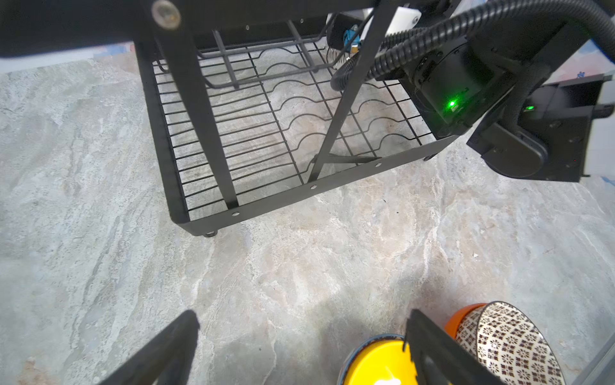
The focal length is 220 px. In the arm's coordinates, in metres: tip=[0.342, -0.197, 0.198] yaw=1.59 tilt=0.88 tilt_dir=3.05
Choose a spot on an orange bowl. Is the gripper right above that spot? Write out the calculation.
Orange bowl: pixel (451, 326)
Where the gripper would land: (280, 305)
Offset right in the image ≈ 0.192 m
Offset up in the image ≈ -0.022 m
Image right, in the arm's axes = (cos(yaw), sin(yaw)) = (cos(1.59), sin(1.59)) = (-0.019, 1.000)
Image up, in the arm's axes = (-sin(yaw), cos(yaw)) = (-1.000, -0.019)
Move = offset right * image right + offset up * image up = 0.192 * (-0.019, 1.000) + (-0.022) * (-1.000, -0.019) = (0.018, 0.192) m
Target = tip + move = (0.342, -0.197) + (0.018, 0.192) = (0.360, -0.005) m
Distance to move = sqrt(0.018^2 + 0.192^2) = 0.193 m
Lined up (within 0.02 m)? 0.193 >= 0.02, so no
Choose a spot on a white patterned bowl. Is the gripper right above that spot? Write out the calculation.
White patterned bowl: pixel (498, 334)
Where the gripper would land: (280, 305)
Offset right in the image ≈ 0.260 m
Offset up in the image ≈ -0.032 m
Image right, in the arm's axes = (cos(yaw), sin(yaw)) = (cos(1.59), sin(1.59)) = (-0.019, 1.000)
Image up, in the arm's axes = (-sin(yaw), cos(yaw)) = (-1.000, -0.019)
Move = offset right * image right + offset up * image up = 0.260 * (-0.019, 1.000) + (-0.032) * (-1.000, -0.019) = (0.027, 0.261) m
Target = tip + move = (0.342, -0.197) + (0.027, 0.261) = (0.369, 0.064) m
Distance to move = sqrt(0.027^2 + 0.261^2) = 0.262 m
Lined up (within 0.02 m)? 0.262 >= 0.02, so no
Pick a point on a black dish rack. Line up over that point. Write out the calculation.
Black dish rack: pixel (261, 139)
Where the gripper would land: (280, 305)
Offset right in the image ≈ -0.036 m
Offset up in the image ≈ 0.220 m
Image right, in the arm's axes = (cos(yaw), sin(yaw)) = (cos(1.59), sin(1.59)) = (-0.019, 1.000)
Image up, in the arm's axes = (-sin(yaw), cos(yaw)) = (-1.000, -0.019)
Move = offset right * image right + offset up * image up = -0.036 * (-0.019, 1.000) + 0.220 * (-1.000, -0.019) = (-0.219, -0.040) m
Target = tip + move = (0.342, -0.197) + (-0.219, -0.040) = (0.123, -0.237) m
Distance to move = sqrt((-0.219)^2 + (-0.040)^2) = 0.223 m
Lined up to begin with (within 0.02 m)? 0.223 >= 0.02, so no
